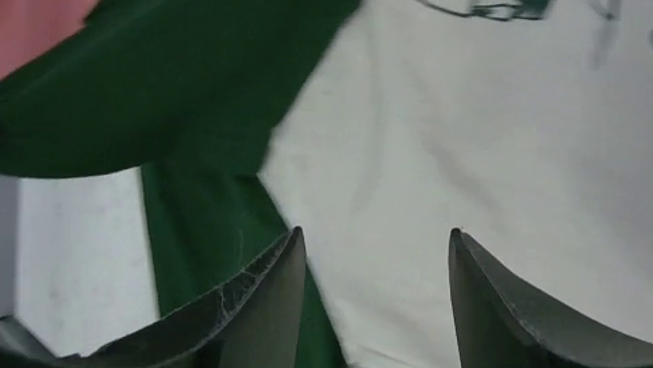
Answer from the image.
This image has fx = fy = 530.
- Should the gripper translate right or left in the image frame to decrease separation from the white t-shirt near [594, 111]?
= right
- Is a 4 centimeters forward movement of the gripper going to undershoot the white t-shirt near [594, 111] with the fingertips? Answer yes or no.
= yes
